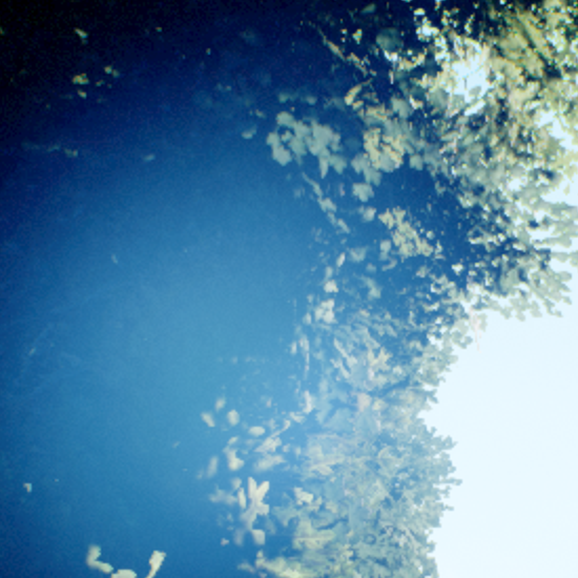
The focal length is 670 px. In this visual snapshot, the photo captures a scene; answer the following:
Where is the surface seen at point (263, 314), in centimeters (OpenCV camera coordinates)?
(-38, 46, 1120)

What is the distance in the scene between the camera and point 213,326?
11.0m

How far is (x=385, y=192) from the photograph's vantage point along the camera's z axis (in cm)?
1157

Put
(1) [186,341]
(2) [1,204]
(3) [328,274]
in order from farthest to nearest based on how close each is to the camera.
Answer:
1. (2) [1,204]
2. (1) [186,341]
3. (3) [328,274]

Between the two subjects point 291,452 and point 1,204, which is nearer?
point 291,452

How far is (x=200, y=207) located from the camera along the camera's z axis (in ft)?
39.1

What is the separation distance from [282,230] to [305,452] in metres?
4.18

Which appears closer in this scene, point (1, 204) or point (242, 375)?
point (242, 375)

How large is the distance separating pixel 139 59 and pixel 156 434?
5161 mm

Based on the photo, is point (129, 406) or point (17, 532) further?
point (129, 406)

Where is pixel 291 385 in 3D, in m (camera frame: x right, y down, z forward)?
(0.03, 1.56, 10.80)

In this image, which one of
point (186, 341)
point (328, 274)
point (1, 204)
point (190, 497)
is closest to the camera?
point (190, 497)

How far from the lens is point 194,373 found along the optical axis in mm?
10665

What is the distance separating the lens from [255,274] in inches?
424

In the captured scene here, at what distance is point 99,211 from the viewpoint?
13.3 m

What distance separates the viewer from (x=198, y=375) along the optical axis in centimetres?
1111

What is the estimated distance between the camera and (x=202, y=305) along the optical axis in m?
11.0

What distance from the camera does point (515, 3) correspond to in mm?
9389

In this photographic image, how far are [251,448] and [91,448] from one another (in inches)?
93.2

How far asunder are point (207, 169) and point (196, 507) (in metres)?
5.24

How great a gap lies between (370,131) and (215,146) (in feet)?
9.76

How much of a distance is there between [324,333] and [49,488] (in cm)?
485

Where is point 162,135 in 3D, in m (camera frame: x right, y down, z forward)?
(-1.71, -2.05, 10.69)
